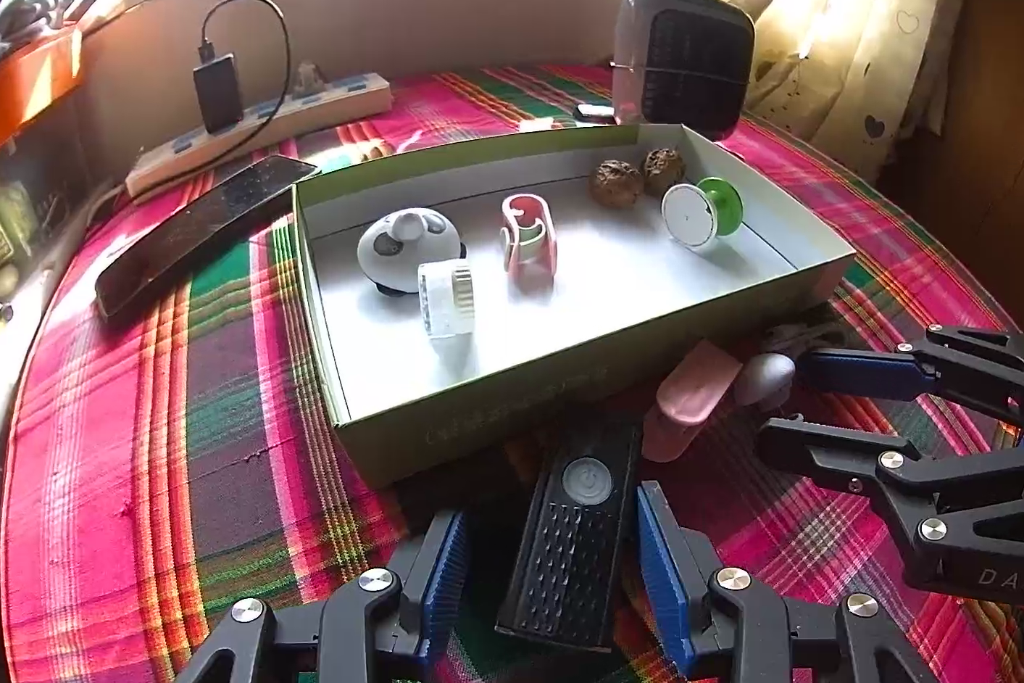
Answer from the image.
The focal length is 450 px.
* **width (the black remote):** 2.6 centimetres.
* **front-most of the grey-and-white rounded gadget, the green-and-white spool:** The grey-and-white rounded gadget.
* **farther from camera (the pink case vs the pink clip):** The pink clip.
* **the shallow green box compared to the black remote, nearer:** The black remote.
